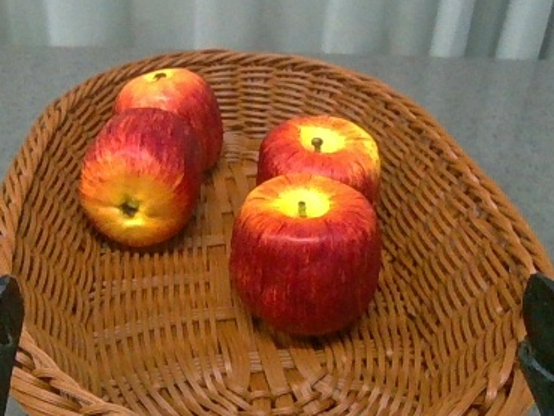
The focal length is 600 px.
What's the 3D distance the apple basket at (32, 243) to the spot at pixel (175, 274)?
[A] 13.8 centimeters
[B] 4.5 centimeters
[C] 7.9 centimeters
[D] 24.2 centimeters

[C] 7.9 centimeters

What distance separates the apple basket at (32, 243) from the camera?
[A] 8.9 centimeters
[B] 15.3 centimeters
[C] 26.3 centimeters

[C] 26.3 centimeters

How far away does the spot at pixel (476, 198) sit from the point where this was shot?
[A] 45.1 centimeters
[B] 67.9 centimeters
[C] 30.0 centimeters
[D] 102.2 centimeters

[C] 30.0 centimeters

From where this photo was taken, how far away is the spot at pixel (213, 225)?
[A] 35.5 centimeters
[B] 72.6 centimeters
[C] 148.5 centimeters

[A] 35.5 centimeters

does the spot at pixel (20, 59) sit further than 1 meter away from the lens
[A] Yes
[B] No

[B] No

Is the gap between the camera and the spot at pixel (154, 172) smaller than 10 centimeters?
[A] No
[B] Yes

[A] No

